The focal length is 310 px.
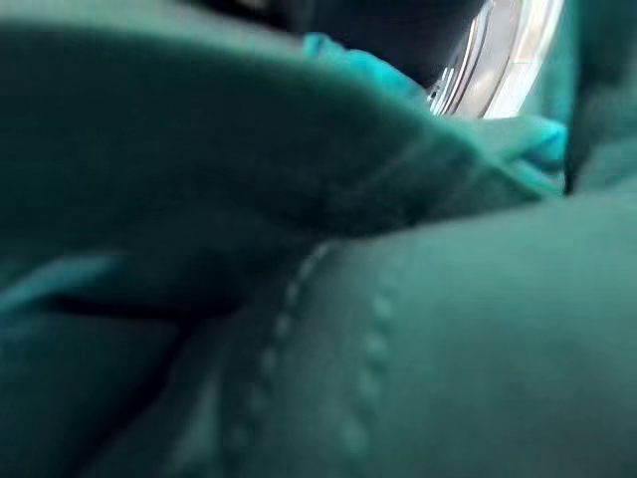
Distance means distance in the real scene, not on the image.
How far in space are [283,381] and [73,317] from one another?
47mm

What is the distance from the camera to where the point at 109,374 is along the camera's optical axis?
0.07m

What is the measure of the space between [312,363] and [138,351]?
4.1cm

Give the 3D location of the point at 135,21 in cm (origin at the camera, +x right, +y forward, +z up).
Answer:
(-2.9, 5.4, 4.0)

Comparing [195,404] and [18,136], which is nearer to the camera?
[18,136]

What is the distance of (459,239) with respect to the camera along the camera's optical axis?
0.248 ft

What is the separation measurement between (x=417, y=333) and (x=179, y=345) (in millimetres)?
57

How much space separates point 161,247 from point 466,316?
7.0cm

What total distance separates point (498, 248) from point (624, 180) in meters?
0.04

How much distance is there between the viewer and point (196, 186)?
7.3cm

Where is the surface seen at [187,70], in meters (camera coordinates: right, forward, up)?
(-0.022, 0.059, 0.034)

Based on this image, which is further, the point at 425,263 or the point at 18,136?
the point at 425,263

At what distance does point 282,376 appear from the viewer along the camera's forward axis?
0.07 m

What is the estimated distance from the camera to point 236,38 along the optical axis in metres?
0.06

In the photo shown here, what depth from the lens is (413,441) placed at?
2.04 inches

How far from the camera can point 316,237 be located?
86mm

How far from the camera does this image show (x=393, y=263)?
0.247ft

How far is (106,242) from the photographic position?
69 millimetres

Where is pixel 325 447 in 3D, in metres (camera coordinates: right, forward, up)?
(0.004, 0.055, -0.034)

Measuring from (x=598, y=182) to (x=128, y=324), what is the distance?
0.12 m

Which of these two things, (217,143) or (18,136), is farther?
(217,143)
